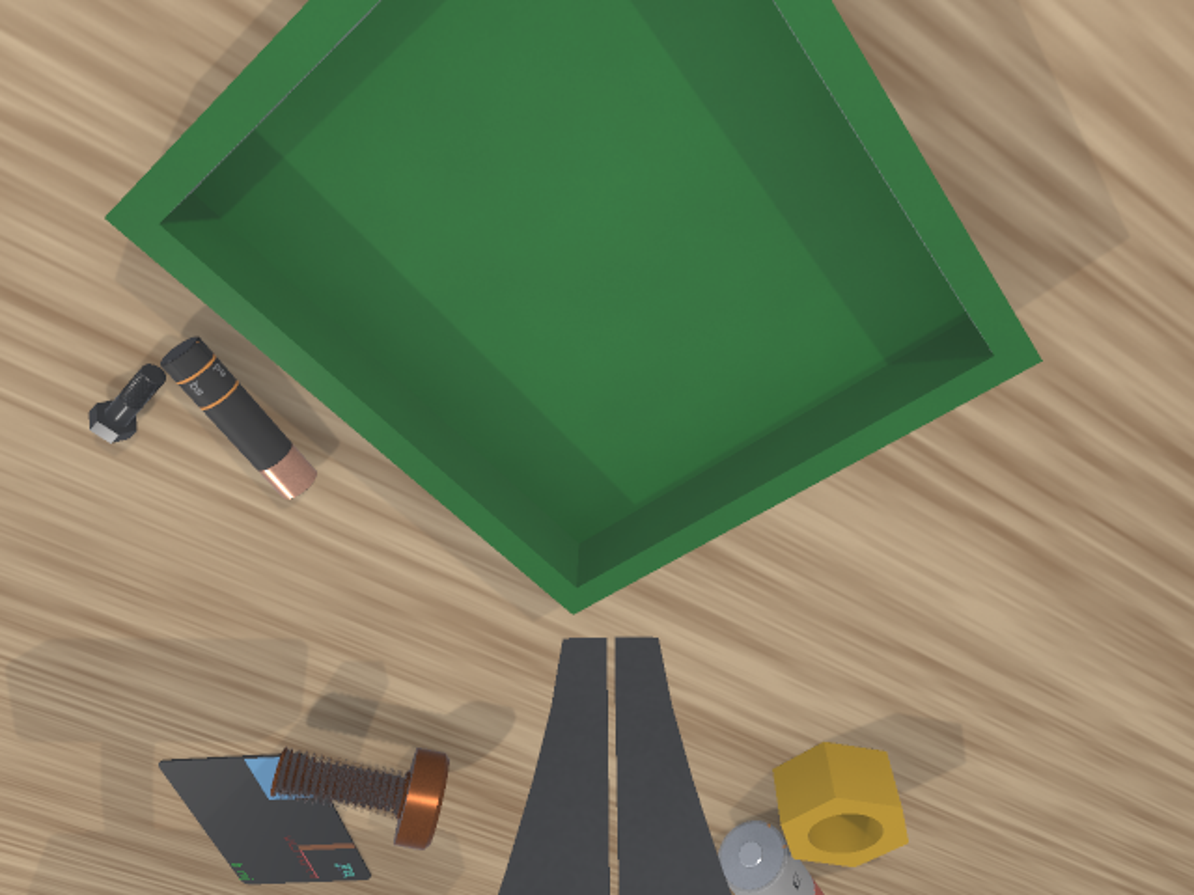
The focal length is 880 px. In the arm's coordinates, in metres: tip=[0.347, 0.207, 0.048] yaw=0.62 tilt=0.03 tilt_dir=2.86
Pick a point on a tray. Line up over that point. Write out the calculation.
Tray: at (584, 260)
Spot straight below the gripper: (615, 281)
Offset right in the image ≈ -0.007 m
Offset up in the image ≈ 0.005 m
Image right, in the arm's axes = (cos(yaw), sin(yaw)) = (cos(0.62), sin(0.62)) = (0.814, 0.581)
Image up, in the arm's axes = (-sin(yaw), cos(yaw)) = (-0.581, 0.814)
Move = offset right × image right + offset up × image up = -0.007 × (0.814, 0.581) + 0.005 × (-0.581, 0.814) = (-0.009, 0.000) m
Goal = tip + move = (0.347, 0.207) + (-0.009, 0.000) = (0.338, 0.207) m
Length of the move = √((-0.009)² + 0.000²) = 0.009 m
Lined up to begin with (within 0.02 m)? 0.009 < 0.02, so yes
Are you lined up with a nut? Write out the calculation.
Nut: at (840, 791)
Spot straight below the gripper: (615, 281)
Offset right in the image ≈ 0.071 m
Offset up in the image ≈ -0.170 m
Image right, in the arm's axes = (cos(yaw), sin(yaw)) = (cos(0.62), sin(0.62)) = (0.814, 0.581)
Image up, in the arm's axes = (-sin(yaw), cos(yaw)) = (-0.581, 0.814)
Move = offset right × image right + offset up × image up = 0.071 × (0.814, 0.581) + (-0.170) × (-0.581, 0.814) = (0.157, -0.097) m
Goal = tip + move = (0.347, 0.207) + (0.157, -0.097) = (0.504, 0.110) m
Length of the move = √(0.157² + (-0.097)²) = 0.185 m
Lined up (within 0.02 m)? 0.185 ≥ 0.02, so no
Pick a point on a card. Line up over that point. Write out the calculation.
Card: at (263, 823)
Spot straight below the gripper: (615, 281)
Offset right in the image ≈ -0.132 m
Offset up in the image ≈ -0.223 m
Image right, in the arm's axes = (cos(yaw), sin(yaw)) = (cos(0.62), sin(0.62)) = (0.814, 0.581)
Image up, in the arm's axes = (-sin(yaw), cos(yaw)) = (-0.581, 0.814)
Move = offset right × image right + offset up × image up = -0.132 × (0.814, 0.581) + (-0.223) × (-0.581, 0.814) = (0.022, -0.258) m
Goal = tip + move = (0.347, 0.207) + (0.022, -0.258) = (0.369, -0.051) m
Length of the move = √(0.022² + (-0.258)²) = 0.259 m
Lined up to begin with (within 0.02 m)? 0.259 ≥ 0.02, so no
